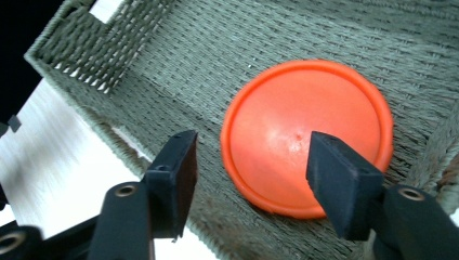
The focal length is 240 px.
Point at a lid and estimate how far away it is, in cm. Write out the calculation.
Pixel: (292, 120)
Opposite edges: (236, 187), (373, 84)
Span in the image = √((373 - 236)² + (187 - 84)²) = 171 px
Actual span ≈ 14.8 cm
Depth = focal length × actual span / span in the image = 240 × 14.8 / 171 = 20.8 cm
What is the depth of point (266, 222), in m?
0.219
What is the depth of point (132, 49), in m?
0.355
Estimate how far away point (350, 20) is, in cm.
24.7
